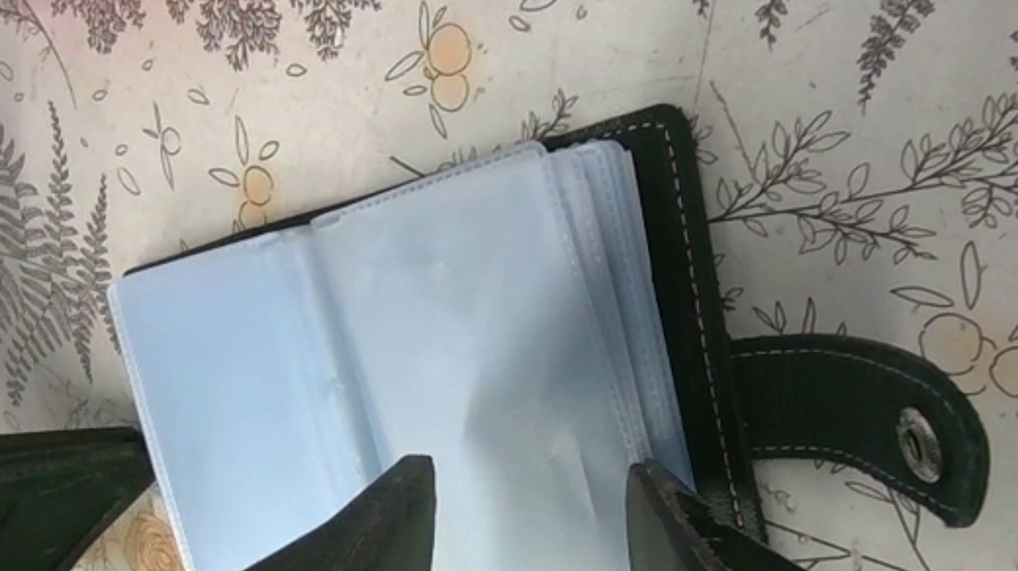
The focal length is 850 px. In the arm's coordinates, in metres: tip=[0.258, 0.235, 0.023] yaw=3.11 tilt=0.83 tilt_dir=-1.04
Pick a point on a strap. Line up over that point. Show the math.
Strap: at (840, 399)
Spot straight below the gripper: (561, 462)
Error right in the image ≈ 0.048 m
Error up in the image ≈ 0.016 m
Image right, in the arm's axes = (cos(yaw), sin(yaw)) = (cos(3.11), sin(3.11)) = (-1.000, 0.032)
Image up, in the arm's axes = (-sin(yaw), cos(yaw)) = (-0.032, -1.000)
Move = error right * image right + error up * image up = 0.048 * (-1.000, 0.032) + 0.016 * (-0.032, -1.000) = (-0.049, -0.014) m
New position = tip + move = (0.258, 0.235) + (-0.049, -0.014) = (0.209, 0.221) m
Distance to move = sqrt((-0.049)^2 + (-0.014)^2) = 0.051 m
Lined up already (within 0.02 m)? 0.051 >= 0.02, so no
